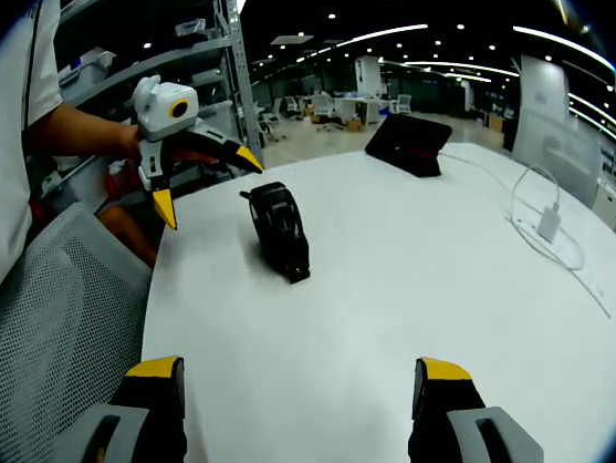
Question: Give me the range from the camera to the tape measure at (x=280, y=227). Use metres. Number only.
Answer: 0.237

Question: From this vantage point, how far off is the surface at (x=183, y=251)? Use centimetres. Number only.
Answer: 32.0

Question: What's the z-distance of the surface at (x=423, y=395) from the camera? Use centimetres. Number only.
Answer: 6.8

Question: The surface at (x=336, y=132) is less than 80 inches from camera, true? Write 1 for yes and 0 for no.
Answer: 0

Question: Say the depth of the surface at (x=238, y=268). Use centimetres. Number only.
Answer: 27.6

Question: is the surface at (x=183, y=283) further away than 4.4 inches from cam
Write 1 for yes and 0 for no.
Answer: 1

